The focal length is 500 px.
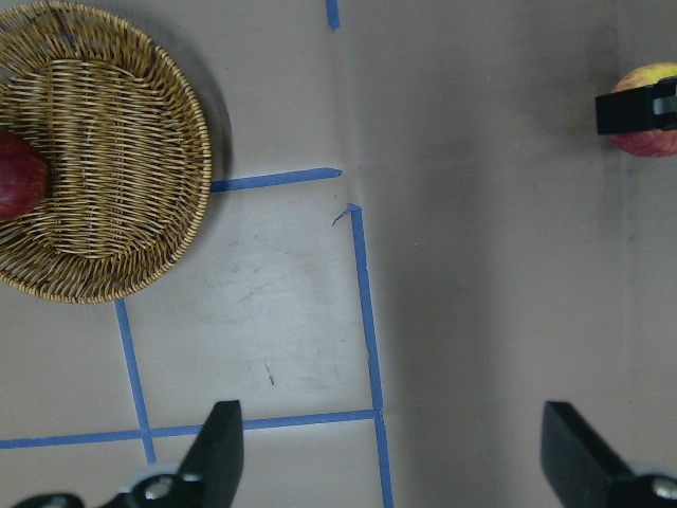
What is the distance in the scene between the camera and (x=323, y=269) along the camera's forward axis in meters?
0.455

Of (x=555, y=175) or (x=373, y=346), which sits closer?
(x=555, y=175)

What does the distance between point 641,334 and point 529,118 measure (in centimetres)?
22.5

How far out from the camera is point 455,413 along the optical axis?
0.474m

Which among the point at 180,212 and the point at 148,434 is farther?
the point at 148,434

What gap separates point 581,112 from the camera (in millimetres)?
420

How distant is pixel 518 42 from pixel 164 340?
1.367 feet

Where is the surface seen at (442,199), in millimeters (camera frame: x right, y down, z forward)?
(84, -49, 438)

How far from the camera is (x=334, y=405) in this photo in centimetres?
47.8

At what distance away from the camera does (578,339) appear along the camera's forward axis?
0.457 m

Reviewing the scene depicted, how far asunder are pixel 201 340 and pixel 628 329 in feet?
1.311

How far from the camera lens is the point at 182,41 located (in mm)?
424

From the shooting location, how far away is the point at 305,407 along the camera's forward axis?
480 mm

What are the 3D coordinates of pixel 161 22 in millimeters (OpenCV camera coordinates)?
(-160, -198, 422)

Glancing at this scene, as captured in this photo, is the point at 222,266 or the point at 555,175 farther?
the point at 222,266

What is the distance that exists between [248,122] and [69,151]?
0.533ft

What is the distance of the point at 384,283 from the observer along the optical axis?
0.454 m

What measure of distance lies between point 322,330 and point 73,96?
0.993 ft

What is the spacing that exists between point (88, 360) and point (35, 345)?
2.13 inches

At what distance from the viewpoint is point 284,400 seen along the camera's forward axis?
480 millimetres

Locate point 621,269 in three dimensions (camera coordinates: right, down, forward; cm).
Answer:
(24.6, 1.4, 44.4)
